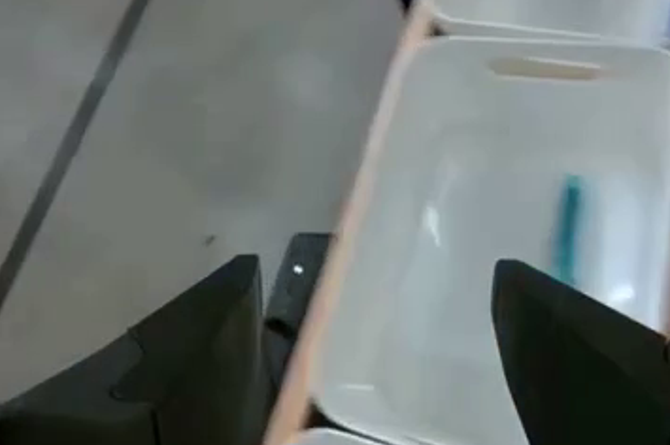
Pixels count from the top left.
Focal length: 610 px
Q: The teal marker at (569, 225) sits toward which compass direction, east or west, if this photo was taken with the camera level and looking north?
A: east
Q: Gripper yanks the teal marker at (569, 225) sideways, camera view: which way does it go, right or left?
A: left
